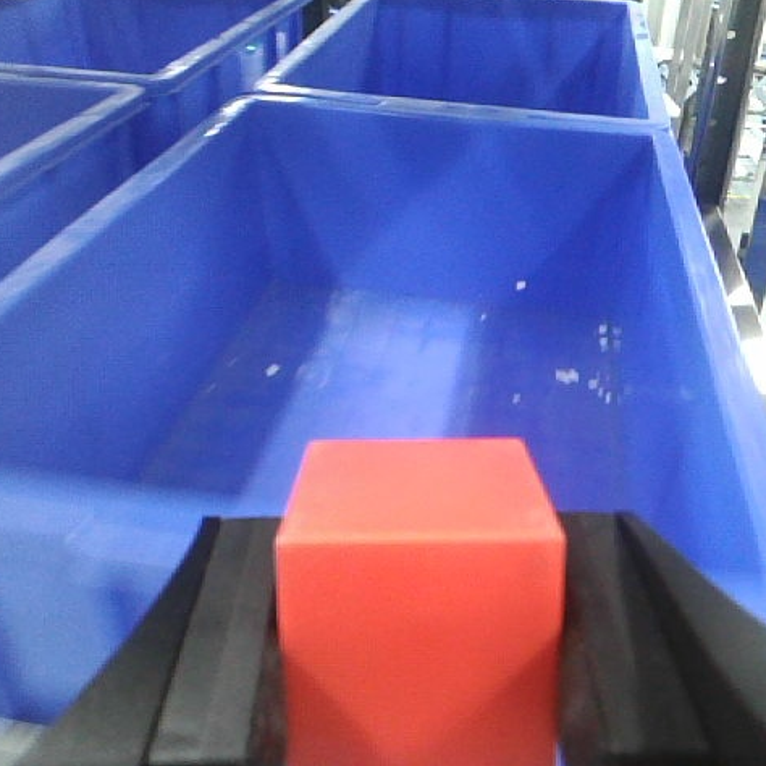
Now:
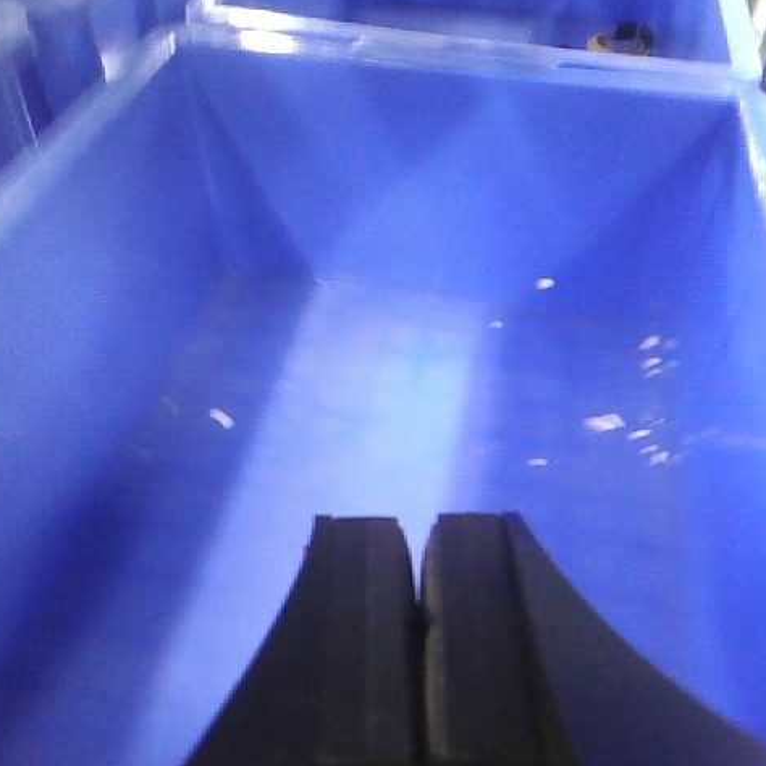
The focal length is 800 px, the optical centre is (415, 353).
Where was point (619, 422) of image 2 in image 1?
[575, 375]
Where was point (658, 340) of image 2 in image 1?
[607, 327]
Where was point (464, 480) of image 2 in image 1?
[458, 413]
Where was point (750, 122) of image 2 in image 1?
[661, 151]
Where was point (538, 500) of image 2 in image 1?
[514, 423]
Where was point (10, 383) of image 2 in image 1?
[140, 296]
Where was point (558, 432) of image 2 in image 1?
[530, 383]
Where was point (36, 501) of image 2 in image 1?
[145, 392]
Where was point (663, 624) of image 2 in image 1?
[607, 495]
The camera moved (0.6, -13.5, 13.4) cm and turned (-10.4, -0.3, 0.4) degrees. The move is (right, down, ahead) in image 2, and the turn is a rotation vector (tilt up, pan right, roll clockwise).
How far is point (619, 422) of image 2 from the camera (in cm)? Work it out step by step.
In image 1: (575, 375)
Lens distortion: small
Corrected for the turn = (575, 375) rotated by (10.4, 0.3, -0.4) degrees = (581, 228)
Parallax in y = 228 - 422 = -194 px
Pixels from centre = 228 - 353 = -125 px
Depth = (focal length * move down - pixels from centre * move ahead) / parallax = (800 * (-13.5) - (-125) * 13.4) / (-194) = (-10800 - (-1675)) / (-194) = -9125 / (-194) = 47.0 cm
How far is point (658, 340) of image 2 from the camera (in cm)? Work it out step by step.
In image 1: (607, 327)
Lens distortion: small
Corrected for the turn = (607, 327) rotated by (10.4, 0.3, -0.4) degrees = (615, 178)
Parallax in y = 178 - 340 = -162 px
Pixels from centre = 178 - 353 = -175 px
Depth = (focal length * move down - pixels from centre * move ahead) / parallax = (800 * (-13.5) - (-175) * 13.4) / (-162) = (-10800 - (-2345)) / (-162) = -8455 / (-162) = 52.2 cm
